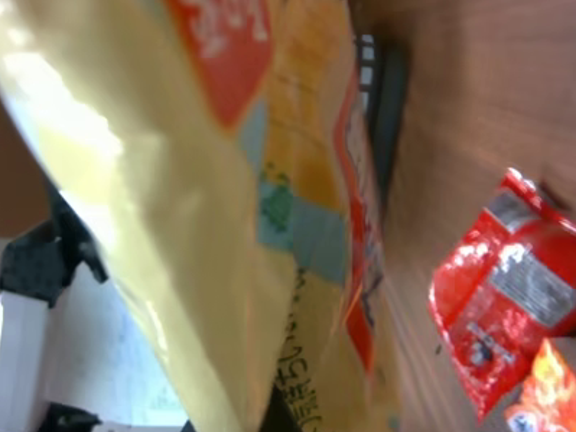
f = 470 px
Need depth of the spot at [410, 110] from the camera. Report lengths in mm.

594 mm.

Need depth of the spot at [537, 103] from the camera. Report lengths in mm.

355 mm.

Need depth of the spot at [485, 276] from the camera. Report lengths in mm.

316 mm.

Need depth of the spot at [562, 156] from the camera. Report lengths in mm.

326 mm.

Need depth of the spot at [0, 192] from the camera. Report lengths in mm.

836 mm.

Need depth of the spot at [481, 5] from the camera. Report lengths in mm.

445 mm.

